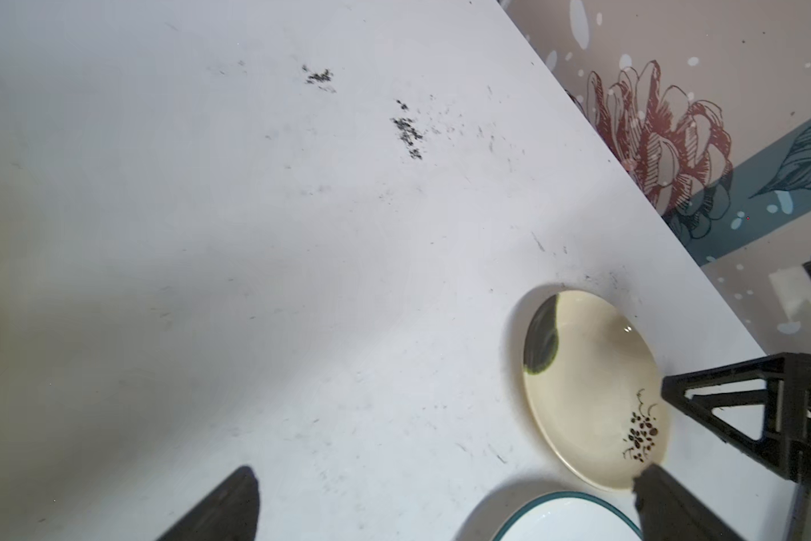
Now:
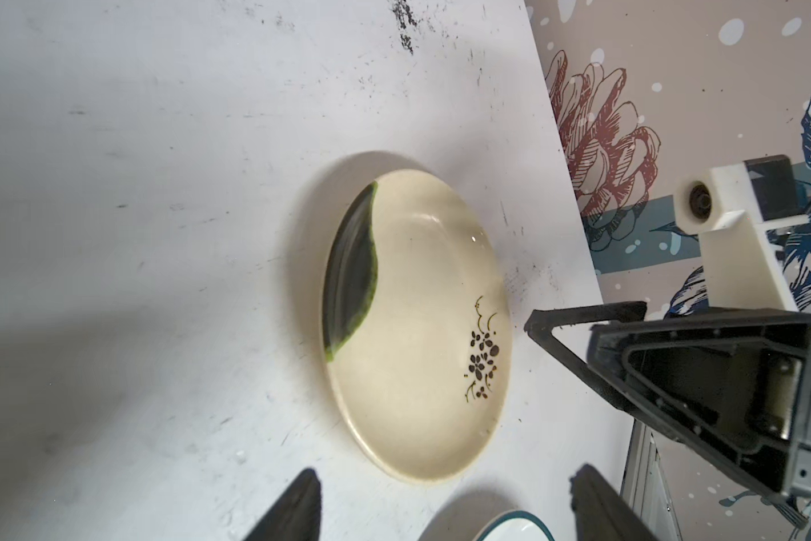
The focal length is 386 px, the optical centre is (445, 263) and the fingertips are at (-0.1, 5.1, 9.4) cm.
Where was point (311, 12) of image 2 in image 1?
[340, 172]
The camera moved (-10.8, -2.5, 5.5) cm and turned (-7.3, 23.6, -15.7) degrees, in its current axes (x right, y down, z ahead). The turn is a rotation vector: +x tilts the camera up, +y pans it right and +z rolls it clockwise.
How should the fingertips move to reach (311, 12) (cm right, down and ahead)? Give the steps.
Same point in image 1: (340, 172)
Lens distortion: small
With the camera's turn undone = (340, 172) rotated by (7.3, -23.6, 15.7) degrees = (174, 32)
Parallax in x = 174 - 311 = -137 px
Pixels from centre = 174 - 445 = -271 px
Depth = (focal length * move right - pixels from centre * move ahead) / parallax = (386 * (-10.8) - (-271) * 5.5) / (-137) = (-4168.8 - (-1490.5)) / (-137) = -2678.3 / (-137) = 19.5 cm
Right of the camera ~ -6.8 cm
Down from the camera ~ -11.8 cm
From the fingertips = (right, down, depth) - fingertips = (-6.8, -11.8, 19.5) - (-0.1, 5.1, 9.4) = (-6.7, -16.9, 10.1) cm
Between the fingers? no
